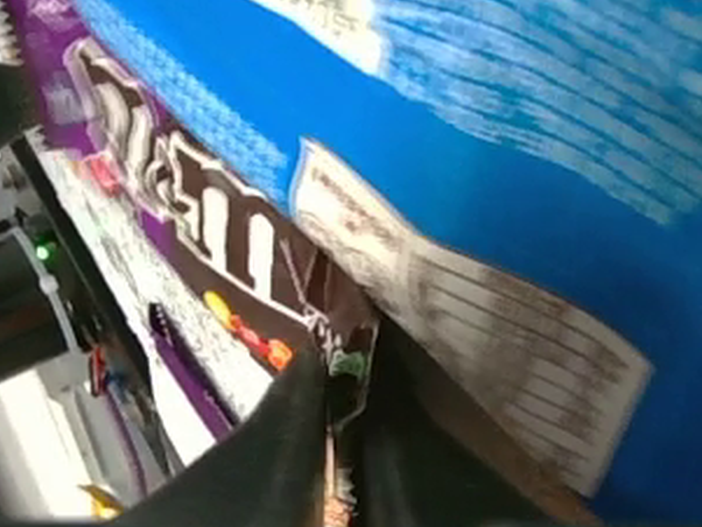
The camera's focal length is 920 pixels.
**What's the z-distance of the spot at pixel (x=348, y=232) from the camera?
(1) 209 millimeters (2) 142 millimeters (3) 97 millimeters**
(3)

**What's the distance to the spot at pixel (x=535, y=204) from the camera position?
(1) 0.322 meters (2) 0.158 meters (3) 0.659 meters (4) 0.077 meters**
(4)

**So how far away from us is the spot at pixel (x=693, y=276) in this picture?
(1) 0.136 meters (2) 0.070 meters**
(2)

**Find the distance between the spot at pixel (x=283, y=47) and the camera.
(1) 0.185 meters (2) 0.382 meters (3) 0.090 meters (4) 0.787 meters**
(3)

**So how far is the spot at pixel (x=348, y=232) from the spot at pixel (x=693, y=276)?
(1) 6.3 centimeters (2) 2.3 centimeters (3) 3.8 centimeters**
(3)

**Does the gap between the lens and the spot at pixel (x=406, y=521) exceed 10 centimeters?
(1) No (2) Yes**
(1)

